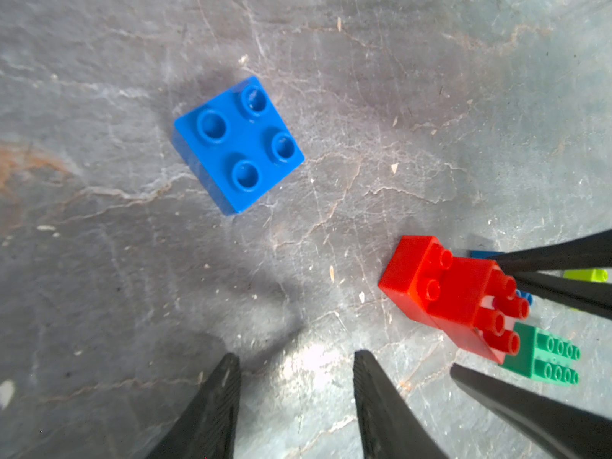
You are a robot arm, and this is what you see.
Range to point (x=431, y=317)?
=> Close to 12.8cm.
